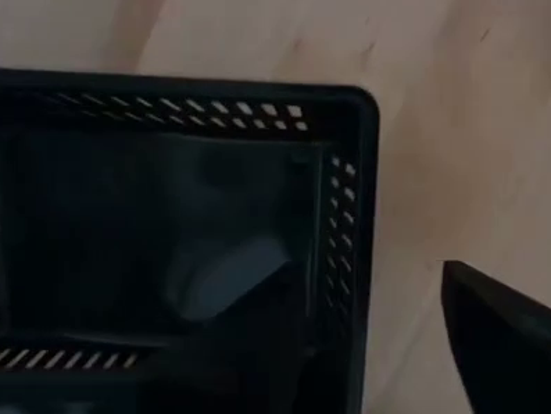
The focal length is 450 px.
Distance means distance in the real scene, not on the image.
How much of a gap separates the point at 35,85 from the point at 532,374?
0.407ft

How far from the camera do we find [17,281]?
186 mm

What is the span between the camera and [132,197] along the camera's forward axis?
0.572 feet

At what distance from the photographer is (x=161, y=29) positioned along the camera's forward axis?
163 mm

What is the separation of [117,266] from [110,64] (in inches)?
2.92

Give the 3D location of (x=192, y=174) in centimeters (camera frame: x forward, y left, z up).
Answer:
(16.9, 3.0, 1.2)

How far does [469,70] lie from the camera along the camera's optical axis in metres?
0.152

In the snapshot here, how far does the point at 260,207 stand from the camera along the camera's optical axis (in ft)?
0.555

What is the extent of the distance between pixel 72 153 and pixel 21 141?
18mm

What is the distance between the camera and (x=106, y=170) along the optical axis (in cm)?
17.3

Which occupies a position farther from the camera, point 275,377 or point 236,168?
point 236,168

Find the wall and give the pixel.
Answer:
[357,256]

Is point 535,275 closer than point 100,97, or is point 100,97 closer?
point 100,97

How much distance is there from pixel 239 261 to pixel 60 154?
75mm

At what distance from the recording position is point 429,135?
15.9cm

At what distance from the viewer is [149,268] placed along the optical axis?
0.180m

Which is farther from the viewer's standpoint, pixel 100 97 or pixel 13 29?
pixel 13 29

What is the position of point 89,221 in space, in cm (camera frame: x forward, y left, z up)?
(17.8, 6.8, -0.5)
